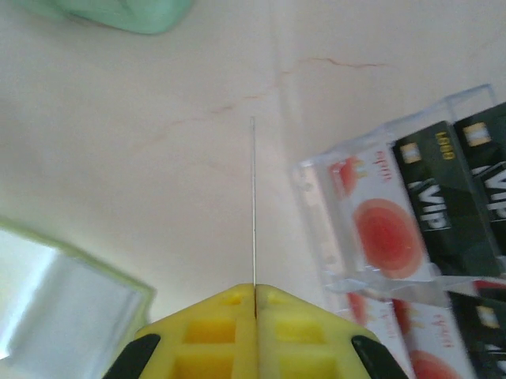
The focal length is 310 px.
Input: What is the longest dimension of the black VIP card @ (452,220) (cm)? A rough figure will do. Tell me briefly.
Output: Judging from the image, the black VIP card @ (452,220) is about 9 cm long.
